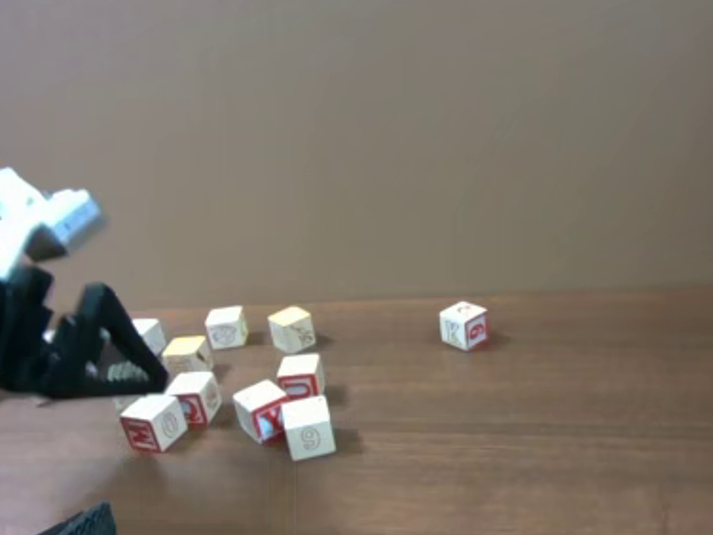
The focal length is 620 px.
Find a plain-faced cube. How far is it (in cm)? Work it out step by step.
Location: (256, 401)
Endpoints: (251, 385), (276, 435)
Size in pixels = √((276 - 251)² + (435 - 385)²) = 56 px
Real size ≈ 4.1 cm
Distance from the camera = focal length · real size / size in pixels = 620 · 4.1 / 56 = 45.4 cm
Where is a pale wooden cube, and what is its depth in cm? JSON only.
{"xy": [291, 325], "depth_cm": 55.0}
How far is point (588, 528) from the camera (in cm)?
33.8
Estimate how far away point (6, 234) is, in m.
0.35
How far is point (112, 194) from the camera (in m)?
0.64
